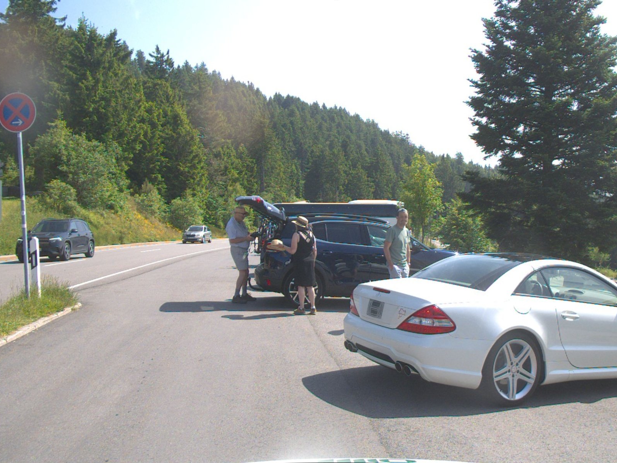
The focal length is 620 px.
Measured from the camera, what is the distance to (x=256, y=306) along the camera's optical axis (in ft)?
37.8

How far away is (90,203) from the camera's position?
53325mm

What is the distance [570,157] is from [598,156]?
30.6 inches

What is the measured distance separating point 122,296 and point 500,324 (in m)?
8.88

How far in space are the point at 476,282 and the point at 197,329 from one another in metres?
4.76

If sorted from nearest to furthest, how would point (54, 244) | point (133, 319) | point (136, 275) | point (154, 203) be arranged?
1. point (133, 319)
2. point (136, 275)
3. point (54, 244)
4. point (154, 203)

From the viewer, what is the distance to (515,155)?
20025mm

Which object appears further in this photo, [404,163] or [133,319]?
[404,163]

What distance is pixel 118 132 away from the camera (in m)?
60.4

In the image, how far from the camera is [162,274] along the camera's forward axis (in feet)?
57.6

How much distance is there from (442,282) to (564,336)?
122 centimetres

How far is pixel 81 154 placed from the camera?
50.3 meters

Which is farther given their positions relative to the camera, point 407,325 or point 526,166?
point 526,166

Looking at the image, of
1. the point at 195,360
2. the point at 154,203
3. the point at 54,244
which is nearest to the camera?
the point at 195,360

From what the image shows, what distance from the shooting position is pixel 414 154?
27146 mm

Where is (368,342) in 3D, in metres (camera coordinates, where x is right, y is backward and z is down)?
(0.58, -5.98, 1.01)

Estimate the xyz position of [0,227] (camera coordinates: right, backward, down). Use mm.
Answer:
(-16636, -34417, -204)

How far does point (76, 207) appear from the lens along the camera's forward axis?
150ft

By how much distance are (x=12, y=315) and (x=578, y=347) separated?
707 centimetres

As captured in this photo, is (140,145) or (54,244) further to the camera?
(140,145)

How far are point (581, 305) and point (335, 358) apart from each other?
2.79m

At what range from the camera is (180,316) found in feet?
33.4

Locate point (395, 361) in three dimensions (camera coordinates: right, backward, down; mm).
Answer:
(788, -5616, 1119)
